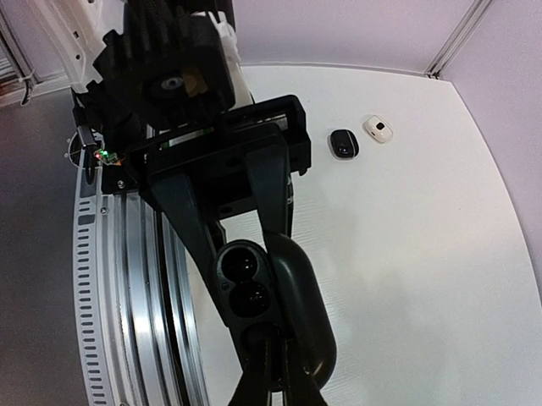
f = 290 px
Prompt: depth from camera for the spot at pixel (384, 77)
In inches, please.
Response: Roughly 23.1 in

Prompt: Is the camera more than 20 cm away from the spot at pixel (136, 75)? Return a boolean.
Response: False

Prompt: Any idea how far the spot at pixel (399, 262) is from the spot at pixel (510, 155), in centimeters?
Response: Roughly 42.3 cm

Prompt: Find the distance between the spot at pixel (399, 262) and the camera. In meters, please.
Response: Roughly 0.414 m

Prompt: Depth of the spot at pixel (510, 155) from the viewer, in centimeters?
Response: Roughly 50.9 cm

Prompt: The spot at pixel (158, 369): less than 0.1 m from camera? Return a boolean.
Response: False

